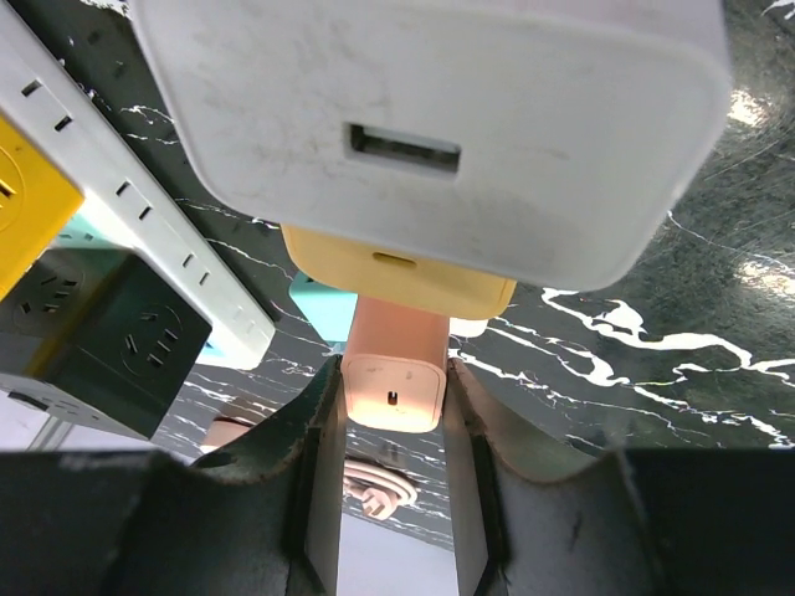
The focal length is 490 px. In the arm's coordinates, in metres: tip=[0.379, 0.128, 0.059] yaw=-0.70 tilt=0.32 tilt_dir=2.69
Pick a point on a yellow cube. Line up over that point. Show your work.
Yellow cube: at (426, 284)
Where the gripper would land: (396, 366)
Error right in the picture ≈ 0.012 m
Error up in the picture ≈ 0.064 m
Picture right, in the arm's axes = (cos(yaw), sin(yaw)) = (cos(-0.70), sin(-0.70)) = (0.765, -0.644)
Picture up, in the arm's axes = (-sin(yaw), cos(yaw)) = (0.644, 0.765)
Move = error right × picture right + error up × picture up = 0.012 × (0.765, -0.644) + 0.064 × (0.644, 0.765) = (0.050, 0.041) m
New position = tip + move = (0.379, 0.128) + (0.050, 0.041) = (0.429, 0.169) m
Distance to move = √(0.050² + 0.041²) = 0.065 m
Lined up before moving (within 0.02 m)? 0.065 ≥ 0.02, so no
